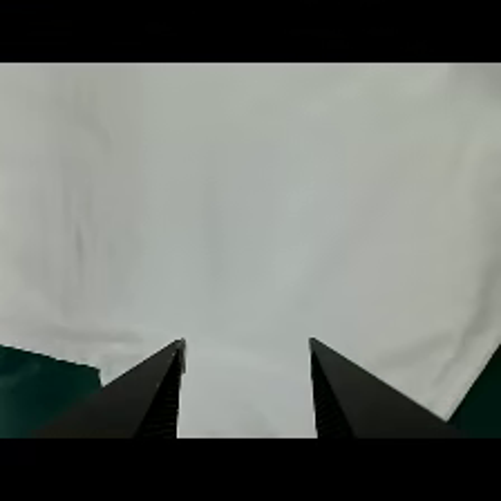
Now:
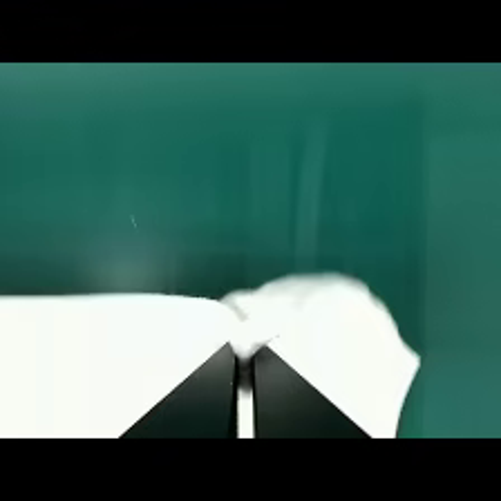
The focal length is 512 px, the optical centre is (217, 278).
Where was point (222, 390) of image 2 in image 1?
on the gripper
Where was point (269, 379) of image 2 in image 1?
on the gripper
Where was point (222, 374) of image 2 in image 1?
on the gripper
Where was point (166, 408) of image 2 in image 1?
on the gripper
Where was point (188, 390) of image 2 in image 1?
on the gripper
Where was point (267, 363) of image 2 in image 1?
on the gripper
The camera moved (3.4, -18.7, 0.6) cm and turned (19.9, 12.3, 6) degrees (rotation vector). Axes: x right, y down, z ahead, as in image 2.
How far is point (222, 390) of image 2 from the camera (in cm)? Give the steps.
In image 1: it moves with the camera, so can't triangulate
Depth ≈ 12.7 cm
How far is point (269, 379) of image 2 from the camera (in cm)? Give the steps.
In image 1: it moves with the camera, so can't triangulate
Depth ≈ 13.3 cm
